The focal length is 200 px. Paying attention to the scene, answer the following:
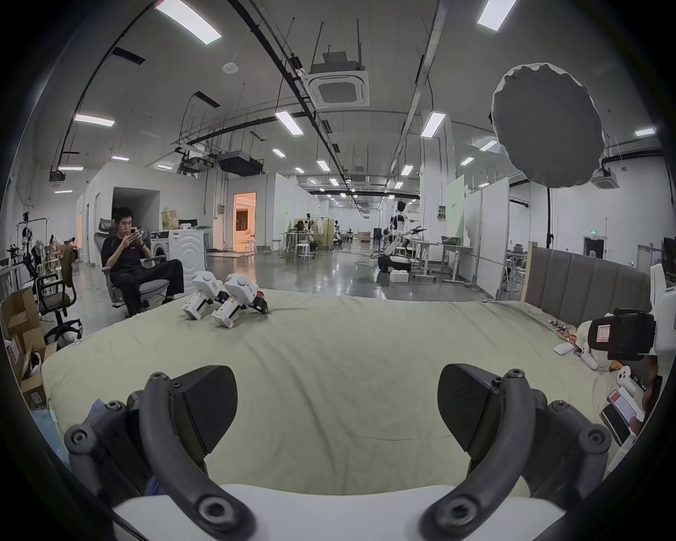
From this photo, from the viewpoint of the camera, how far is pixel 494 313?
76.4 centimetres

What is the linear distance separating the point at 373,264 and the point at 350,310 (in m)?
4.127

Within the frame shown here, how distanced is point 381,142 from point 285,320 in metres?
7.292

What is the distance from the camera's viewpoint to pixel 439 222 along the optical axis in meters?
5.137

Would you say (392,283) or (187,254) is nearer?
(187,254)

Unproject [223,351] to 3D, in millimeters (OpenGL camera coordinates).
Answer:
(-323, -226, -472)

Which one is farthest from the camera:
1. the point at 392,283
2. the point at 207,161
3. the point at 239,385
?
the point at 207,161

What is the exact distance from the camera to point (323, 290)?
3021mm

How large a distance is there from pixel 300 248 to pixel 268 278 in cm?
240.8

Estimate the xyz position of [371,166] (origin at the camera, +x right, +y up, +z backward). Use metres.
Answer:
(1.257, 4.006, -6.951)

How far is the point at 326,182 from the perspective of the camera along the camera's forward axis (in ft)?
23.608

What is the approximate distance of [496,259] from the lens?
228.6 centimetres

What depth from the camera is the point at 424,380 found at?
0.405 m

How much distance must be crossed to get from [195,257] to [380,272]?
135.58 inches

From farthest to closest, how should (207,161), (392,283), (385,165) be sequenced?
(385,165) → (207,161) → (392,283)

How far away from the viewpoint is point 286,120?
11.673 ft

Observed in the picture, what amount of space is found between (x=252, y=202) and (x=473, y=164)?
802.5 cm

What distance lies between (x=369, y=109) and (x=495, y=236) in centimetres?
519.7

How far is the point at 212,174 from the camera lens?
581.5 cm

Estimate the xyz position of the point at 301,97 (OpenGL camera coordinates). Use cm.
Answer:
(-72.7, 345.6, -293.4)

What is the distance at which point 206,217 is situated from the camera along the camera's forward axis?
6028 mm

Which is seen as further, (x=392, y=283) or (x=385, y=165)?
(x=385, y=165)

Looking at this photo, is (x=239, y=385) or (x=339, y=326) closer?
(x=239, y=385)
